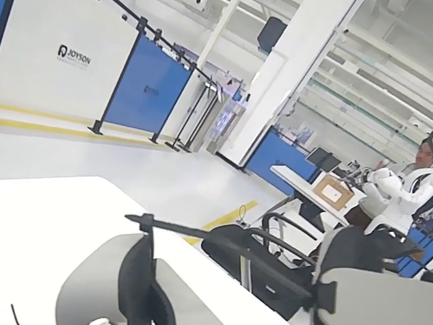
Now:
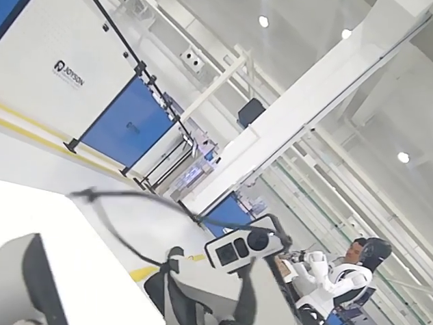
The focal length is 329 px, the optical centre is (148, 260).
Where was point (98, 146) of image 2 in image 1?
[121, 121]
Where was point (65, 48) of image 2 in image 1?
[63, 31]
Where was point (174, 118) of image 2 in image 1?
[190, 66]
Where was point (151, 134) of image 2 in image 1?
[171, 91]
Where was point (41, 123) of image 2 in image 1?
[61, 115]
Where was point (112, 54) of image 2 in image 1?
[111, 21]
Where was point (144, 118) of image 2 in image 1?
[160, 76]
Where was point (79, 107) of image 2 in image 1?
[93, 86]
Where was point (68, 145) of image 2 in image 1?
[93, 128]
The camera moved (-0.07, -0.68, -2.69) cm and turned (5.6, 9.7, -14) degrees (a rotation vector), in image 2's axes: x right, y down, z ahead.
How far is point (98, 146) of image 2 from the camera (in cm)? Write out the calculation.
Same point in image 1: (121, 121)
Lens distortion: small
Without the rotation = (121, 121) rotated by (-5.6, -9.7, 14) degrees = (97, 146)
Shift in x = 97 − 98 = -1 px, too small to triangulate
Depth ≈ 384.0 cm
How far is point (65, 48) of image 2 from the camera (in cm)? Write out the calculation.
Same point in image 1: (63, 31)
Lens distortion: too large to triangulate
Depth ≈ 248.6 cm
